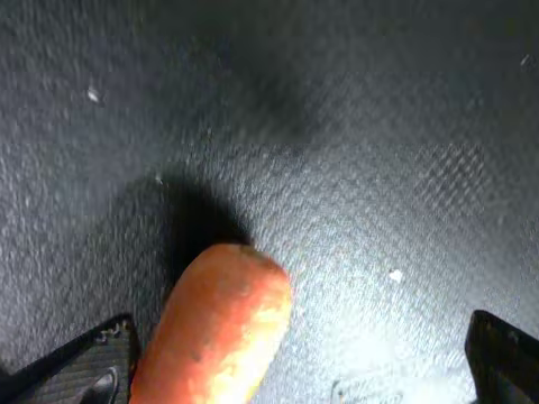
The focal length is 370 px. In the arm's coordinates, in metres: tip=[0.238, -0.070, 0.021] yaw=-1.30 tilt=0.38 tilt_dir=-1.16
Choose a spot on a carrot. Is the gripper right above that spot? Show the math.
Carrot: at (215, 330)
Where the gripper would land: (293, 316)
Error right in the picture ≈ -0.021 m
Error up in the picture ≈ 0.004 m
Picture right, in the arm's axes = (cos(yaw), sin(yaw)) = (cos(-1.30), sin(-1.30)) = (0.267, -0.964)
Picture up, in the arm's axes = (-sin(yaw), cos(yaw)) = (0.964, 0.267)
Move = error right × picture right + error up × picture up = -0.021 × (0.267, -0.964) + 0.004 × (0.964, 0.267) = (-0.002, 0.021) m
New position = tip + move = (0.238, -0.070) + (-0.002, 0.021) = (0.236, -0.049) m
Length of the move = √((-0.002)² + 0.021²) = 0.021 m
Lined up (within 0.02 m)? 0.021 ≥ 0.02, so no
